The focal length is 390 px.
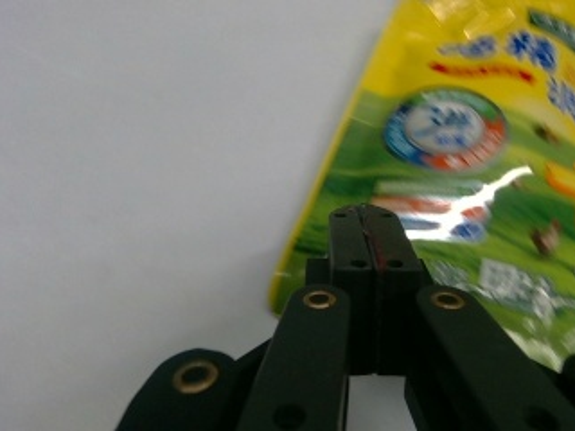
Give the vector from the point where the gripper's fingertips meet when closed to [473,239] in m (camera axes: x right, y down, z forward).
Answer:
(0.041, 0.000, 0.010)

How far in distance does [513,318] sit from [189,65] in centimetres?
16.2

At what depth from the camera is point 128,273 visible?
126 mm

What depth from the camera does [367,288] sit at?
75mm

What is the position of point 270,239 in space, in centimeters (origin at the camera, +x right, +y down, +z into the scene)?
(-0.5, 0.8, 13.2)

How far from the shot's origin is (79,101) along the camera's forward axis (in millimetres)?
166

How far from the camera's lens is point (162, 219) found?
0.447 ft

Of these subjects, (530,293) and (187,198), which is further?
(187,198)

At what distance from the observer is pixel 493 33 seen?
6.08 inches

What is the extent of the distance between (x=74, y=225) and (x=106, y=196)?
14 mm

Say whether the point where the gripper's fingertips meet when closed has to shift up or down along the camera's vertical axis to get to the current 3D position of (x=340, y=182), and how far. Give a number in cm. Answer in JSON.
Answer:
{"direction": "up", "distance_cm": 2.0}

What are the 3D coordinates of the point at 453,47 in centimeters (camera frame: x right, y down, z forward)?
(6.8, -6.9, 15.4)

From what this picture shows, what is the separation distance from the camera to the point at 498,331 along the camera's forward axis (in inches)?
2.32

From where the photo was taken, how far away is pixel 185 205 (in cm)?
13.9

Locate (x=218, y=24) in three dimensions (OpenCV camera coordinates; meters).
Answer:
(-0.034, -0.094, 0.195)

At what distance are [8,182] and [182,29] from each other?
10.3 cm

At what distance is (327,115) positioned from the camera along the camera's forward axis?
0.532 feet

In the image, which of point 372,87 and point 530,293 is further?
point 372,87

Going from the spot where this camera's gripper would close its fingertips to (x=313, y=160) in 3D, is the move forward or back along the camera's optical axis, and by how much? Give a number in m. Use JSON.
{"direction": "forward", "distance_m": 0.037}

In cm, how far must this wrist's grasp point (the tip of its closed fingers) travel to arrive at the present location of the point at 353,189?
2.7

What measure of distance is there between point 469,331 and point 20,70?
20.0cm

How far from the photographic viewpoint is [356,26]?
0.640 feet

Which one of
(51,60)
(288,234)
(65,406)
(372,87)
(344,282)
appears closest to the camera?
(344,282)

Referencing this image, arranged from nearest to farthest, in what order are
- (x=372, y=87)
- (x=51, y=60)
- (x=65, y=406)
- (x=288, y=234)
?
1. (x=65, y=406)
2. (x=288, y=234)
3. (x=372, y=87)
4. (x=51, y=60)

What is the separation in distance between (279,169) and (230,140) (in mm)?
24

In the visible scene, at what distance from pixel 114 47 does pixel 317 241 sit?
0.136 meters

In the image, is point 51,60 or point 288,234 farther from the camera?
point 51,60
